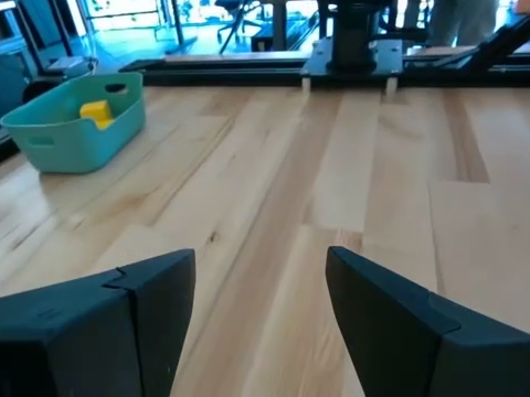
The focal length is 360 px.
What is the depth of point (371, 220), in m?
0.259
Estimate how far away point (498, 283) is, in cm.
20.2
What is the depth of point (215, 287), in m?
0.225
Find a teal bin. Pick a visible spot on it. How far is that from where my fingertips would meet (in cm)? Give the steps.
Where the fingertips would meet: at (259, 264), depth ≈ 11.0 cm
Teal bin: at (62, 142), depth ≈ 34.8 cm
Forward = object depth − fingertip depth = 34.8 − 11.0 = 23.8 cm
Right of the fingertips ≈ -17.1 cm
Down from the fingertips ≈ -7.7 cm
Total distance = √(forward² + right² + down²) = √(23.8² + (-17.1)² + (-7.7)²) = 30.3 cm
